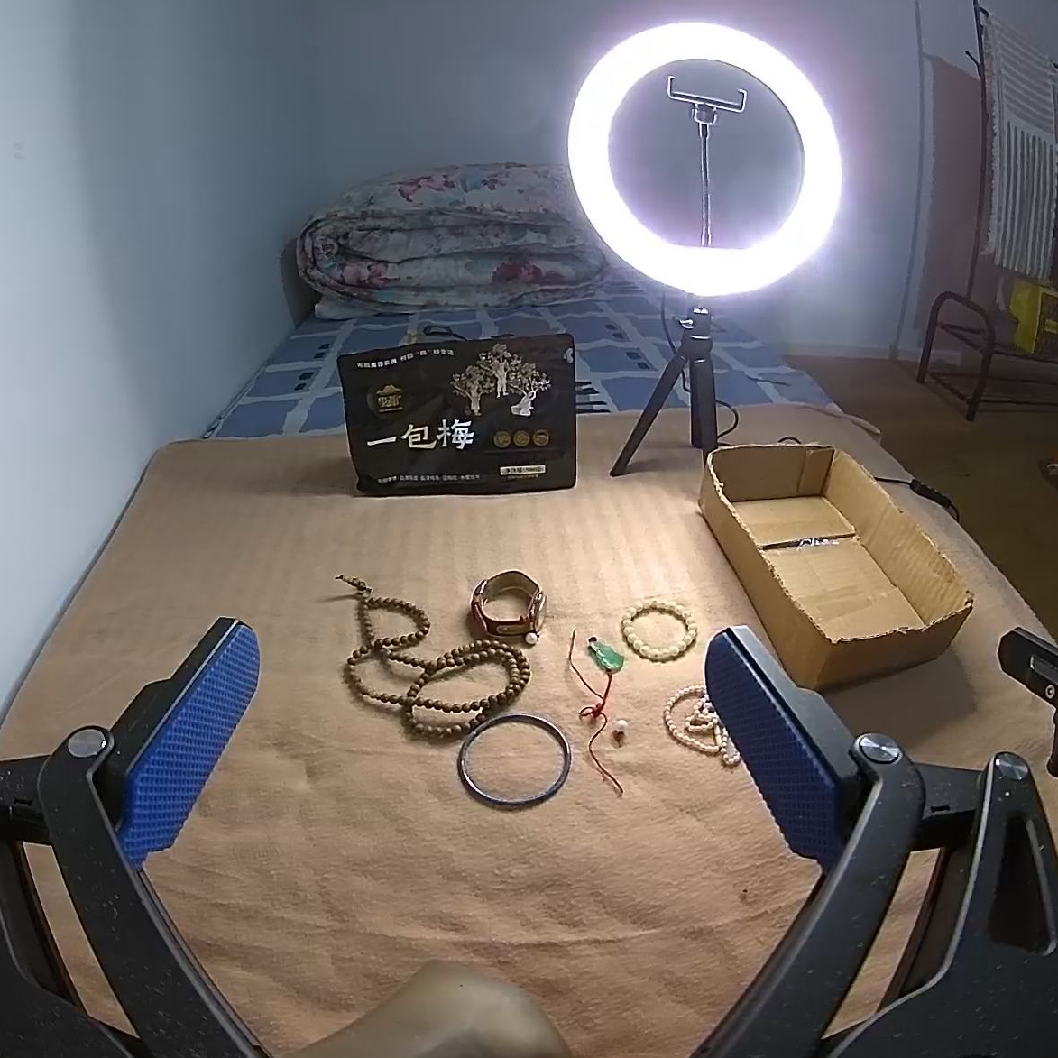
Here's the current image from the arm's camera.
To reach the cardboard box at x=847, y=584, the brown-strap watch would have to move horizontally in the image, toward the right.
Vertical direction of the brown-strap watch from the bag at x=437, y=417 in the frame: down
To reach the bag at x=437, y=417, the cardboard box at x=847, y=584 would have to move horizontally in the image, toward the left.
Considering only the image's vertical axis, the way the bag at x=437, y=417 lies from the cardboard box at x=847, y=584 is up.
